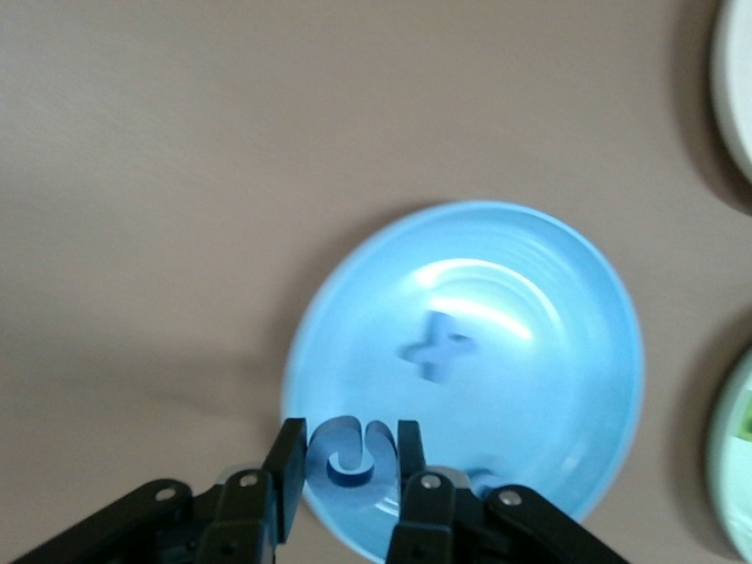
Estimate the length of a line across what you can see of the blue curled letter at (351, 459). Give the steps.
True size: about 2.8 cm
Endpoints: (351, 416), (351, 507)
Size in the image = 507 - 416 = 91 px
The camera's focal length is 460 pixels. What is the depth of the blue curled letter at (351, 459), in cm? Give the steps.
Distance from the camera = focal length * true size / size in the image = 460 * 2.8 / 91 = 14.2 cm
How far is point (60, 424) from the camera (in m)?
0.21
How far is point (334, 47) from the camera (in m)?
0.22
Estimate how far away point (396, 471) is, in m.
0.14
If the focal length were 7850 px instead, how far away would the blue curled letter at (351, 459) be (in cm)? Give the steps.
Distance from the camera = focal length * true size / size in the image = 7850 * 2.8 / 91 = 241.5 cm
